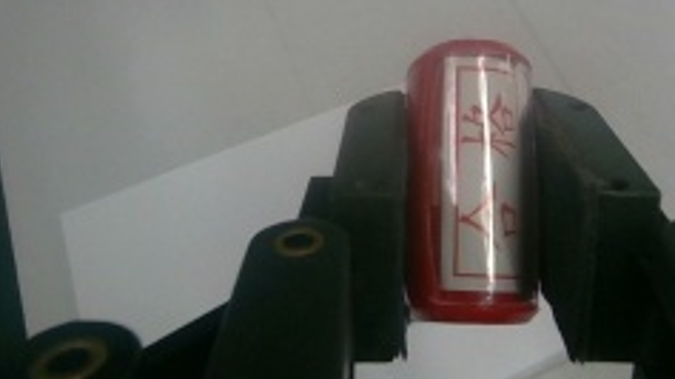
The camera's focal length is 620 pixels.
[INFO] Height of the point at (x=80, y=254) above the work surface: 0mm.
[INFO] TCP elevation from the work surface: 101mm.
